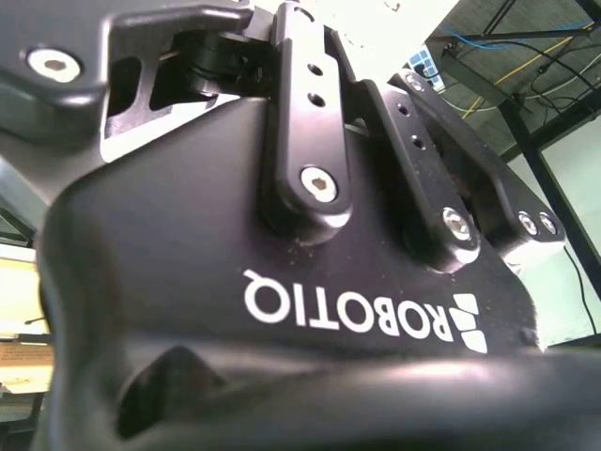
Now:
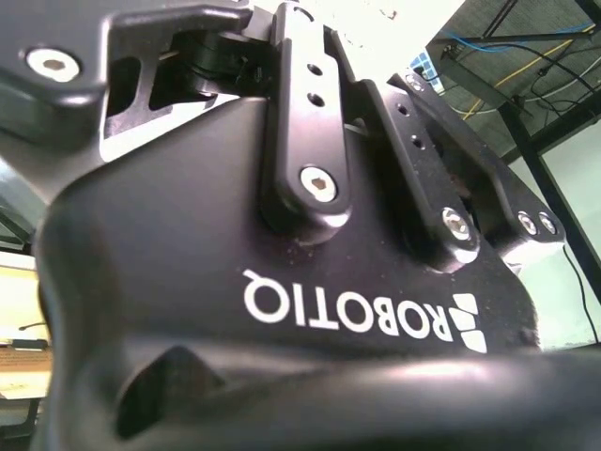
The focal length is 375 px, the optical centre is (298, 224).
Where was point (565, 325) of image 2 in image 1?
[565, 321]
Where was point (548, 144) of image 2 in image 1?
[548, 140]
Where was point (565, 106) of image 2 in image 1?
[565, 103]
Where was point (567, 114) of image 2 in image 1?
[567, 111]
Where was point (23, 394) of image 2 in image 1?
[28, 388]
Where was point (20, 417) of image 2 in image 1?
[23, 413]
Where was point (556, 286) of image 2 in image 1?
[556, 282]
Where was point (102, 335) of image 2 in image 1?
on the gripper
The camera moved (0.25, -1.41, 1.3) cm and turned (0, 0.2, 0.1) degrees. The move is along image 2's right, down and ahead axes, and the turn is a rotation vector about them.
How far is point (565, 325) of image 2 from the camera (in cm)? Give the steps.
Match in image 1: (565, 321)
Lens distortion: small
With the camera's turn undone = (565, 321) rotated by (0, -0.2, -0.1) degrees = (563, 320)
Parallax in y = 320 - 325 = -5 px, too small to triangulate
Depth by eye: about 136.0 cm
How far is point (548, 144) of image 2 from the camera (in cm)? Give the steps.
Match in image 1: (548, 140)
Lens distortion: small
With the camera's turn undone = (548, 140) rotated by (0, -0.2, -0.1) degrees = (546, 140)
Parallax in y = 140 - 144 = -4 px, too small to triangulate
Depth by eye: about 119.3 cm
